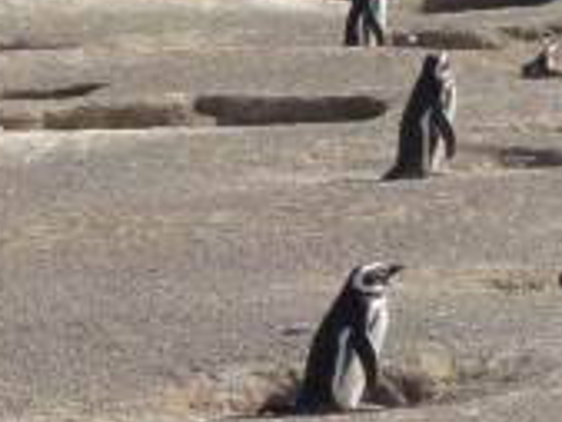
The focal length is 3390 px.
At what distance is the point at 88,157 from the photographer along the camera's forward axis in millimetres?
19340

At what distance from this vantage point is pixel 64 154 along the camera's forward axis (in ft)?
64.1

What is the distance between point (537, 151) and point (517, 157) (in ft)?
0.39

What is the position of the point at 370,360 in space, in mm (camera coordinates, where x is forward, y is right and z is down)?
(12494, 323, 546)

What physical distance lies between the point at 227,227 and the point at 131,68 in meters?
6.61

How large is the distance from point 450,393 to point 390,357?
0.33 meters

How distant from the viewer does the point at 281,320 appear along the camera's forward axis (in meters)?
14.0

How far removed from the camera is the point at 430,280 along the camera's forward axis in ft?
49.8

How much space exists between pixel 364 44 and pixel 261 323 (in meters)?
10.3

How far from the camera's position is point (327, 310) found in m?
13.9

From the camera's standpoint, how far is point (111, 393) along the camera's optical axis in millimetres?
12840

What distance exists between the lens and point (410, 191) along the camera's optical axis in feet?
57.3

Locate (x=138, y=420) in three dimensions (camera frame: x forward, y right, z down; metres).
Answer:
(12.29, -0.52, 0.76)

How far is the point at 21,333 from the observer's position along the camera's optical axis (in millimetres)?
13947

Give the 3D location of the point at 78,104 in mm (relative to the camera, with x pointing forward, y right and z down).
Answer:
(21617, -1288, -679)

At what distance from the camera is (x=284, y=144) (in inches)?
759
